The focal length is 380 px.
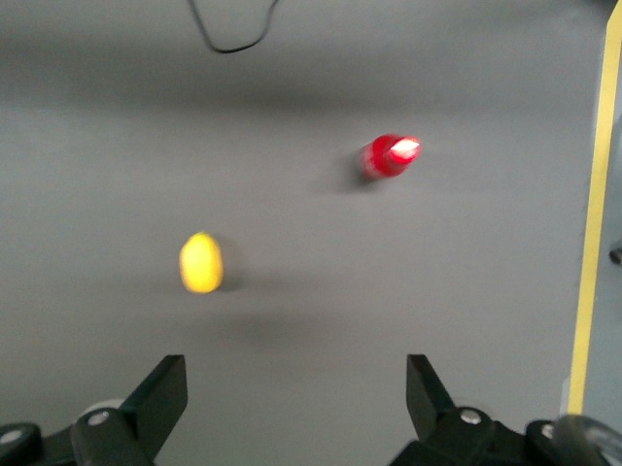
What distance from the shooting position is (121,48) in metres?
0.52

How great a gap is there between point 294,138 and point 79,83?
0.32 meters

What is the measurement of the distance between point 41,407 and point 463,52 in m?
0.84

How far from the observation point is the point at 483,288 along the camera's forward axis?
582mm

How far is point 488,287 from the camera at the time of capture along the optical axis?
582 mm

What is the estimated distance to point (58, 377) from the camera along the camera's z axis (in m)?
0.58

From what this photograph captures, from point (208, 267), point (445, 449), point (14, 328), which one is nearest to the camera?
point (445, 449)

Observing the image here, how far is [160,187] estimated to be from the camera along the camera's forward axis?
0.55 metres

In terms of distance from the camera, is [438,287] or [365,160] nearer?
[365,160]

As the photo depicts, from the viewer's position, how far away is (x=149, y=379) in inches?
4.71

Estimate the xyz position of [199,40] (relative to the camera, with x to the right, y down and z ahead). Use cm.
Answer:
(-16.3, -27.2, 52.3)

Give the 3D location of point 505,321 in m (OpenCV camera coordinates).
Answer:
(0.302, 0.140, 0.590)

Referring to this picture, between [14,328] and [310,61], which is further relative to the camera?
[14,328]

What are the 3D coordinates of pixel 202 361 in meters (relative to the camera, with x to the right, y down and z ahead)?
(-0.177, 0.201, 0.583)

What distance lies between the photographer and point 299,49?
0.53 meters

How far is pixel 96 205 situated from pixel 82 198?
0.075ft

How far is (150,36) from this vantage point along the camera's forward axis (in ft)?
1.71

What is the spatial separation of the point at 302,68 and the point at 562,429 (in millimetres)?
532

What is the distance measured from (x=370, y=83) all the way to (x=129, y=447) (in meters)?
0.54

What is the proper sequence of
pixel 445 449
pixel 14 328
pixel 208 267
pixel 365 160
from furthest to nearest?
pixel 14 328
pixel 208 267
pixel 365 160
pixel 445 449

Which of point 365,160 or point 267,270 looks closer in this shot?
point 365,160

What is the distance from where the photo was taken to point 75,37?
0.52m

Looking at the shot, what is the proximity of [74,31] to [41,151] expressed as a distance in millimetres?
176
